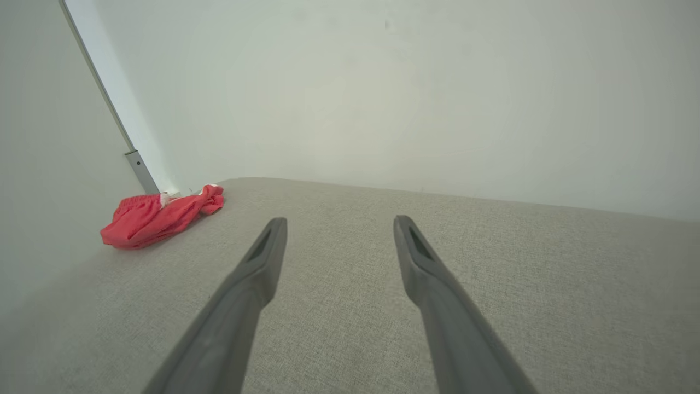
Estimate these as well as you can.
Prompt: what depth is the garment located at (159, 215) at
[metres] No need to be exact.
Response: The depth is 0.37 m.

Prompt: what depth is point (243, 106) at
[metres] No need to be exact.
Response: The depth is 0.69 m.

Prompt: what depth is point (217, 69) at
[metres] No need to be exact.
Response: The depth is 0.68 m.

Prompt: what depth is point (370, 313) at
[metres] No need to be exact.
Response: The depth is 0.22 m.

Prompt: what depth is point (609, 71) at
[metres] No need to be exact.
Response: The depth is 0.35 m.

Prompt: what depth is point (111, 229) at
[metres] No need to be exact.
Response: The depth is 0.36 m.

